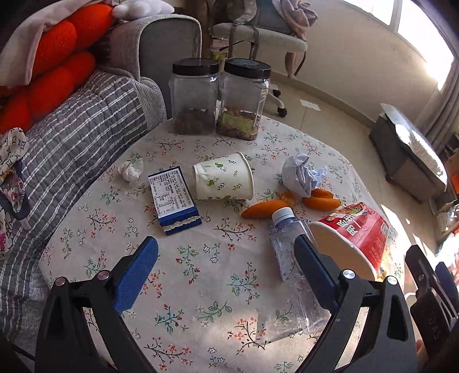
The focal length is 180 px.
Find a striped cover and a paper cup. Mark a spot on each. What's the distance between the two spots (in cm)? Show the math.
Striped cover: pixel (79, 140), depth ≈ 21.5 cm
Paper cup: pixel (223, 178), depth ≈ 24.5 cm
Offset across the image ≈ 25.6 cm
Depth offset = 24.5 - 21.5 = 3.0 cm
Total distance = √(offset across the image² + depth offset²) = √(25.6² + 3.0²) = 25.8 cm
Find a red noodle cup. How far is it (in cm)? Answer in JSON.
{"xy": [352, 235], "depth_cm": 17.9}
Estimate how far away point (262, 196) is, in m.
0.29
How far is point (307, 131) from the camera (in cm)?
92.3
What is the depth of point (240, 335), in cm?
16.3
